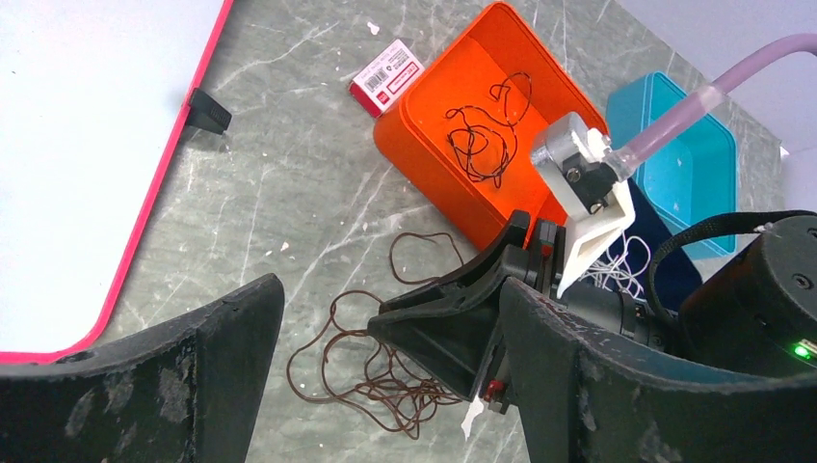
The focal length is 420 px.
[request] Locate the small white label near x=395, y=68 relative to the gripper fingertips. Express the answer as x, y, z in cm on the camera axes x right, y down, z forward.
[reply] -0.5, -16.4, 21.8
